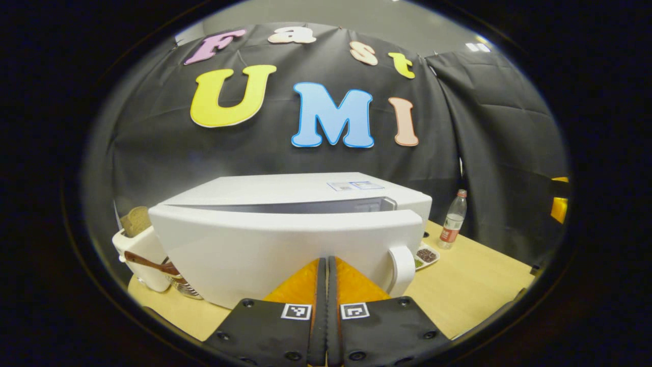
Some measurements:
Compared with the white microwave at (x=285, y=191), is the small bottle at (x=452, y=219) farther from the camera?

yep

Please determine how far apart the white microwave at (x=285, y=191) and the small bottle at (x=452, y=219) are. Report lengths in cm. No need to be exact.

51 centimeters

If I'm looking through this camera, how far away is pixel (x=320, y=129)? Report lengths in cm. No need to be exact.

60 centimeters

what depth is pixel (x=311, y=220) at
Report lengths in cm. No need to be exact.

14 centimeters

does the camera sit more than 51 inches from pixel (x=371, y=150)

nope

